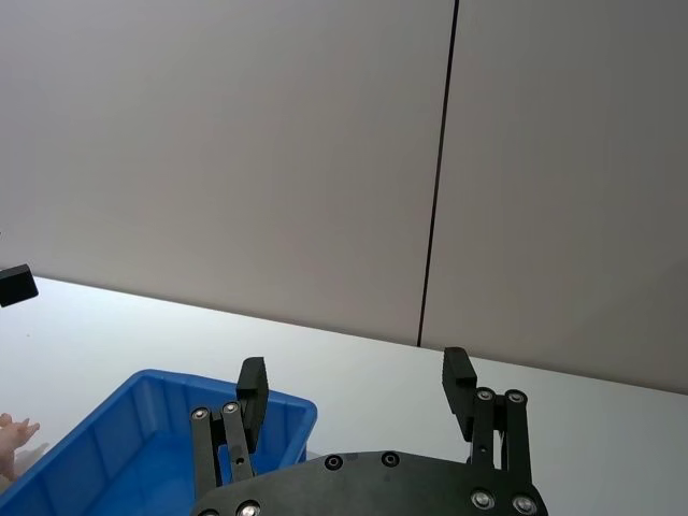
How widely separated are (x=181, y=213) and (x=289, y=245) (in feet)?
0.56

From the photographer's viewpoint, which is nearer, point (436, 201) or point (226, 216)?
point (436, 201)

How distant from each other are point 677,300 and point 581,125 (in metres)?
0.23

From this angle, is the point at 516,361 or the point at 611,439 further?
the point at 516,361

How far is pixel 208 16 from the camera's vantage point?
49.6 centimetres

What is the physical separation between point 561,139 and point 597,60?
7.6cm

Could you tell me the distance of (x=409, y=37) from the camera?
1.458ft

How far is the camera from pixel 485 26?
42.1 cm

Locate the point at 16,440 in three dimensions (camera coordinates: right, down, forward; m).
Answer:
(-0.283, 0.159, 0.367)

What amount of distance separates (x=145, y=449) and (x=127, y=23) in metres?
0.50

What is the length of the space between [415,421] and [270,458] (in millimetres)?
156

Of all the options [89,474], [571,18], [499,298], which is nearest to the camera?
[89,474]

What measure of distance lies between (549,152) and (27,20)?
68.5 cm

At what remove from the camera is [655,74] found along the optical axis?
395 mm

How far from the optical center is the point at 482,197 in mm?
484

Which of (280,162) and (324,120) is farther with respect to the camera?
(280,162)

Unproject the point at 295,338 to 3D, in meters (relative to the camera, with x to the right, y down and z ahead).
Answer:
(-0.064, 0.110, 0.584)

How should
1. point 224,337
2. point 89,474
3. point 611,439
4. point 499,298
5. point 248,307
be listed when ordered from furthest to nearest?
point 248,307, point 224,337, point 499,298, point 611,439, point 89,474

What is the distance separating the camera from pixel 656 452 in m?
0.42

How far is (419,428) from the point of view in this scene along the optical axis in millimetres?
442

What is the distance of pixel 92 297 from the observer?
0.67m

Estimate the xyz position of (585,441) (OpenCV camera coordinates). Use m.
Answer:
(0.249, 0.187, 0.429)

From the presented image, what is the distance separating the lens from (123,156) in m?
0.60
